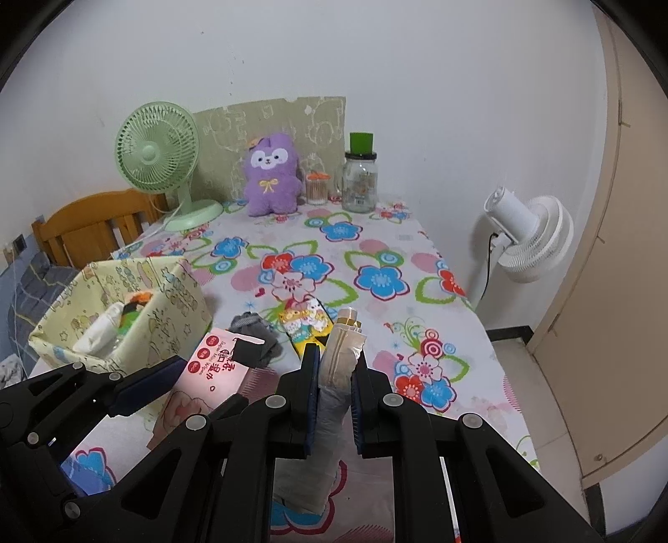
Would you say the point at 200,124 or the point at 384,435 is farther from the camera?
the point at 200,124

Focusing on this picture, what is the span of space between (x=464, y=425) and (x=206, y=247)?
20.49 inches

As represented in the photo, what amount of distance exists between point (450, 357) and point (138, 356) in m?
0.312

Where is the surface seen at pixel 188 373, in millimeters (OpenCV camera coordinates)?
(-85, 51, 129)

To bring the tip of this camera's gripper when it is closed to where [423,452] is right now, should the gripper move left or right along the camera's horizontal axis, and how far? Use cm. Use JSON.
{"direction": "right", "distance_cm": 2.3}

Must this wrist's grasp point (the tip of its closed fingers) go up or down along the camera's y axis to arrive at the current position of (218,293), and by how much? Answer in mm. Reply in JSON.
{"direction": "up", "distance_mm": 27}

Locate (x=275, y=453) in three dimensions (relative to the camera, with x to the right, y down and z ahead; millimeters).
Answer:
(-18, 53, 68)

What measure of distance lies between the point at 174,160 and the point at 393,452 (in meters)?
0.594

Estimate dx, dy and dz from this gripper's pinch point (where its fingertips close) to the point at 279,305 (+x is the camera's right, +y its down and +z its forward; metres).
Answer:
(-0.071, -0.012, 0.207)

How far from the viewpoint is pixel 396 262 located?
41.7cm

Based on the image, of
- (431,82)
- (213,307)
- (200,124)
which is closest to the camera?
(213,307)

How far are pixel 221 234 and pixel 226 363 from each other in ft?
1.471

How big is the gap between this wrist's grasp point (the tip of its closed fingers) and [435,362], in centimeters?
17.9

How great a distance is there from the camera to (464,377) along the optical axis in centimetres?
24.1

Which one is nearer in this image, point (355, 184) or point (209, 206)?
point (355, 184)

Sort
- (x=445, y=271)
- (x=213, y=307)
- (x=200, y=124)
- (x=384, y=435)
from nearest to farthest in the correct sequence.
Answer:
(x=384, y=435), (x=213, y=307), (x=445, y=271), (x=200, y=124)

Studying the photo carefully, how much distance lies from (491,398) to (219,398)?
0.835ft

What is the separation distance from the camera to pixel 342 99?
0.542 metres

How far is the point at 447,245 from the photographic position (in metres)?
0.809

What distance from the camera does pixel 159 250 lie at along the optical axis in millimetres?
475

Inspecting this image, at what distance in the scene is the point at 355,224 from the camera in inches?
21.15

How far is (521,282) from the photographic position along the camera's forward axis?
0.599 metres

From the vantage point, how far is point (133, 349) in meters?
0.158

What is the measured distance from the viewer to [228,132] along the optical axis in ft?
1.894

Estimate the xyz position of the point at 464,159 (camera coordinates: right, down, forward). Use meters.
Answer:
(0.399, -0.379, 0.629)

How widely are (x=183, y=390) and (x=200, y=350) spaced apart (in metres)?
0.029
